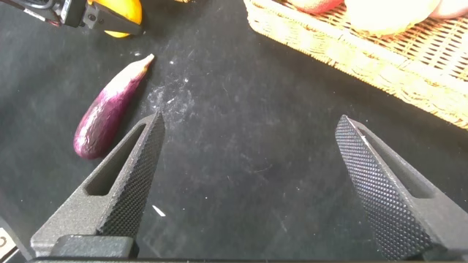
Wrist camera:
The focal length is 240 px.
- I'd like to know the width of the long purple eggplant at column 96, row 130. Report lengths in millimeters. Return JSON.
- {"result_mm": 39}
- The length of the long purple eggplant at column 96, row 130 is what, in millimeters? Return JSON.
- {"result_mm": 145}
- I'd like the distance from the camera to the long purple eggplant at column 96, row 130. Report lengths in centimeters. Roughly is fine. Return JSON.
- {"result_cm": 32}
